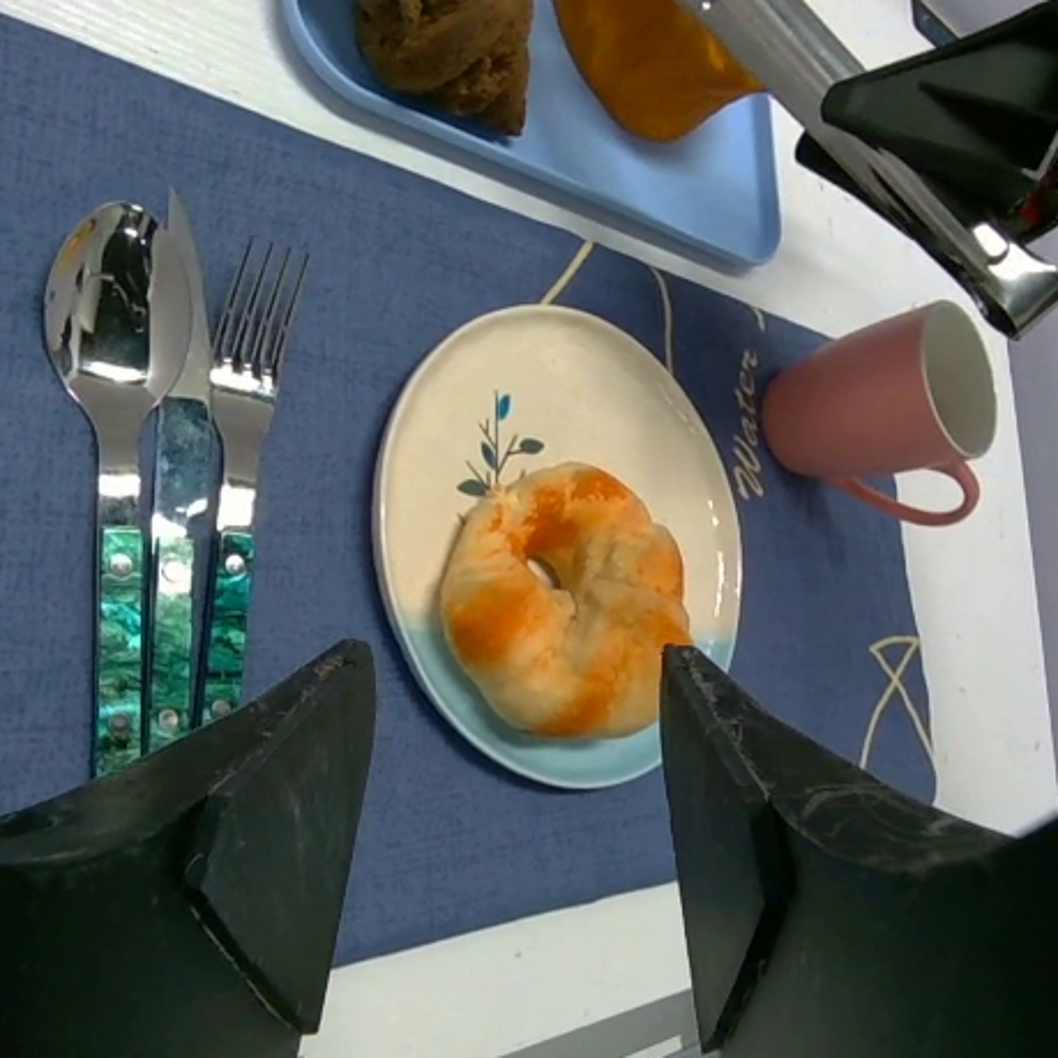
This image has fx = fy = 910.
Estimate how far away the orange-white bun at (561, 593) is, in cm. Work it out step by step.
Physical span: about 10.6 cm
Edge pixels: (547, 468), (578, 736)
Span in the image = sqrt((578 - 547)^2 + (736 - 468)^2) = 270 px
Depth = focal length * physical span / span in the image = 910 * 10.6 / 270 = 35.7 cm
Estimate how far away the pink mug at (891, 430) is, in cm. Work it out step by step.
Physical span: about 11.1 cm
Edge pixels: (790, 467), (994, 394)
Span in the image = sqrt((994 - 790)^2 + (467 - 394)^2) = 217 px
Depth = focal length * physical span / span in the image = 910 * 11.1 / 217 = 46.5 cm
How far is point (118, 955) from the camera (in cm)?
6.1
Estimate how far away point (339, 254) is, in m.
0.341
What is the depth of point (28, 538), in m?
0.259
